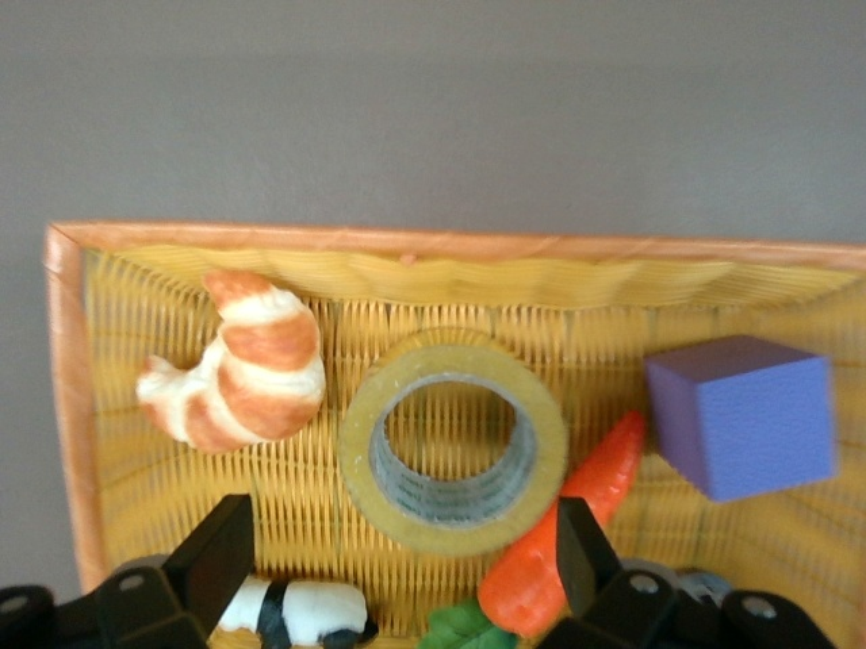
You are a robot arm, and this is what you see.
**Work out how far the gripper fingertips are from the tape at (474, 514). (Unit: cm) Leave out the unit.**
11.9

**Is the basket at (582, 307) left or right of the gripper, and by how much? (Unit: cm) Leave out the unit. Use signs: + is left.**
-9.2

**How far must the end effector move forward until its tips are level with the basket? (Unit: cm) Leave out the unit.**
13.7

